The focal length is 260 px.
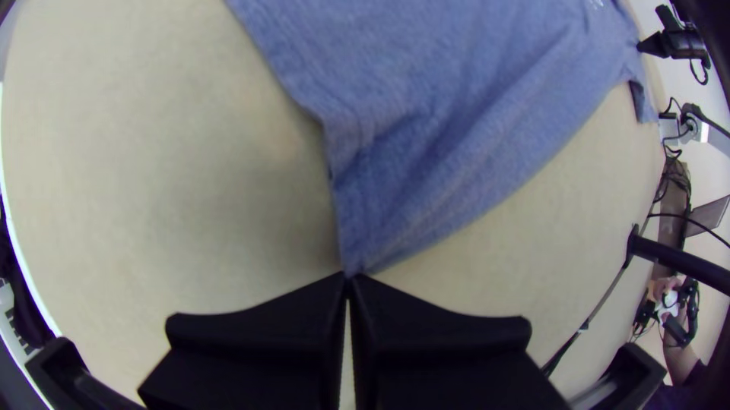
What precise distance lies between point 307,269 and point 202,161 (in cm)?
7.3

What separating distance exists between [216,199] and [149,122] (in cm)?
5.7

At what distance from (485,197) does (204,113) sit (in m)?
0.152

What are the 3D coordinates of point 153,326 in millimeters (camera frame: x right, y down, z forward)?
(-119, 71, 117)

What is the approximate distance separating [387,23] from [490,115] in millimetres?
74

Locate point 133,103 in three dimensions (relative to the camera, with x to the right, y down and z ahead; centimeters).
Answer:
(-11.4, -5.7, 9.7)

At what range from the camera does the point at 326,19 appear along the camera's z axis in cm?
10.6

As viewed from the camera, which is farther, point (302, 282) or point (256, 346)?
point (302, 282)

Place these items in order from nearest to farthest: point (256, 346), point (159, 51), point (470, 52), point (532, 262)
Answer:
point (256, 346) → point (159, 51) → point (470, 52) → point (532, 262)

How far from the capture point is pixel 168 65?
97mm

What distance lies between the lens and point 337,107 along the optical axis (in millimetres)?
111

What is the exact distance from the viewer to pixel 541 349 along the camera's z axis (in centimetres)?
17.7

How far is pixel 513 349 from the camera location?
3.8cm

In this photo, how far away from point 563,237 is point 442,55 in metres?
0.164

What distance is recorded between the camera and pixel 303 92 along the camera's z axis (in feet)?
0.361

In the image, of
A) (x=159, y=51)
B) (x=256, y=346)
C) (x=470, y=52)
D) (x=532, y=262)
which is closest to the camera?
(x=256, y=346)

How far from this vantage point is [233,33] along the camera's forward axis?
101mm

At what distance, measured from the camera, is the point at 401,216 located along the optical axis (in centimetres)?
12.2

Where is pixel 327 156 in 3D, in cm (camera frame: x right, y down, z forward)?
(-0.9, -2.5, 11.7)

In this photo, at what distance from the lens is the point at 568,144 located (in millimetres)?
142

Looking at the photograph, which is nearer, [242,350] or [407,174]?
[242,350]

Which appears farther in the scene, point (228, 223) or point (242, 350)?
point (228, 223)

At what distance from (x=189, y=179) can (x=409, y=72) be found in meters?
0.120
